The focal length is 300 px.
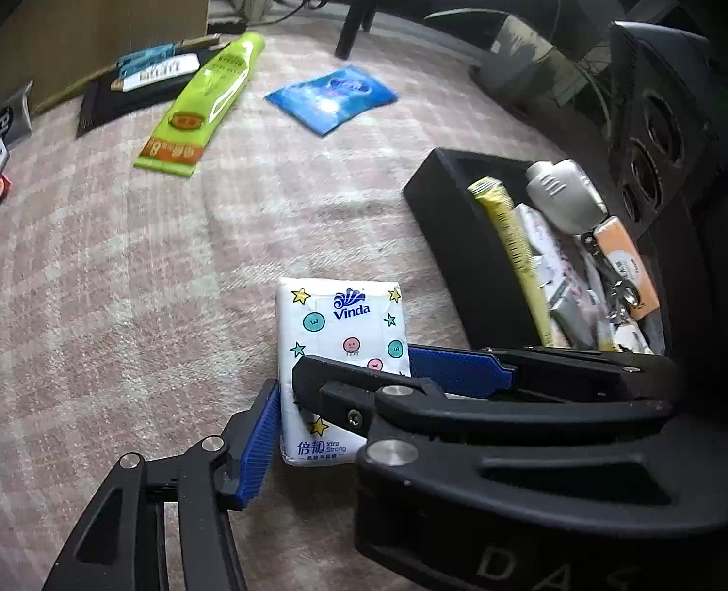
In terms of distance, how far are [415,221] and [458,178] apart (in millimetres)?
47

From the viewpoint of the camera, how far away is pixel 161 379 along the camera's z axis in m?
0.111

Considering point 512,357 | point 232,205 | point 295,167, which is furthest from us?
point 295,167

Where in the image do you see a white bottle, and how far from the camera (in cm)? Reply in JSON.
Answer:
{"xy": [564, 200], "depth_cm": 18.1}

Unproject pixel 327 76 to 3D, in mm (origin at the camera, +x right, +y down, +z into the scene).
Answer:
(-31, -202, 219)

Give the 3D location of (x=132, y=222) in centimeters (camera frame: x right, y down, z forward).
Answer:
(-12.8, -4.3, 12.6)

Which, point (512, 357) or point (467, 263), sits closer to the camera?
point (512, 357)

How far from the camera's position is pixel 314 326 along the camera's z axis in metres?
0.109

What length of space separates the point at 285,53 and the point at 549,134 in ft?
1.590

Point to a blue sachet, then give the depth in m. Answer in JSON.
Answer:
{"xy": [331, 96], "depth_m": 0.207}

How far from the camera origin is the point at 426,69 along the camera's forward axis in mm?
317

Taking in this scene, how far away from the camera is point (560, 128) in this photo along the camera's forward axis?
50.3cm

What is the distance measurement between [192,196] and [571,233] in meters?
0.270

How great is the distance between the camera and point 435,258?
192 mm

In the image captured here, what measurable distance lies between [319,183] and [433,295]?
0.101m

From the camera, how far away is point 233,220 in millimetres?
150

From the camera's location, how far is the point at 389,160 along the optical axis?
21.1 centimetres

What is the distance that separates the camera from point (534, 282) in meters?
0.150

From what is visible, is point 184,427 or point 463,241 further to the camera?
point 463,241

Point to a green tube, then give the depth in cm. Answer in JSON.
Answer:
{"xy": [200, 104], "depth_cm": 15.1}

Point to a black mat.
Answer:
[128, 97]
